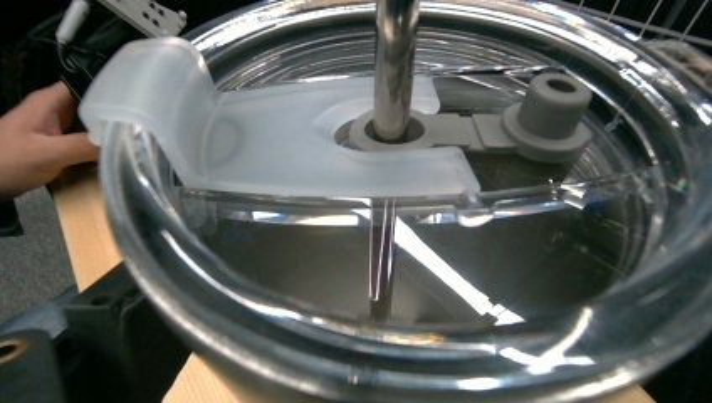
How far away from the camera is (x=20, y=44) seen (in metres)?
0.28

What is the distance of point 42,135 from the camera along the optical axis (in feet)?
0.92

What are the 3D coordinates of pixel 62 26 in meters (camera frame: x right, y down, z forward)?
(-0.202, -0.121, 0.251)

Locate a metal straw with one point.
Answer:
[395, 68]

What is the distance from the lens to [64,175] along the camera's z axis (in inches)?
13.03

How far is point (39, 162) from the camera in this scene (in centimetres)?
27.7

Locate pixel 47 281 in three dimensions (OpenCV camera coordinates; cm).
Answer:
(-92.3, 24.1, 108.7)

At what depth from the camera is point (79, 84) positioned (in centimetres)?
26.7

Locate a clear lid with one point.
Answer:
(403, 210)

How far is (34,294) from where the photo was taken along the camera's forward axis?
1065 millimetres

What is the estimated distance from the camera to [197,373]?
0.22 m

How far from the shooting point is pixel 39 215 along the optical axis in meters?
1.23
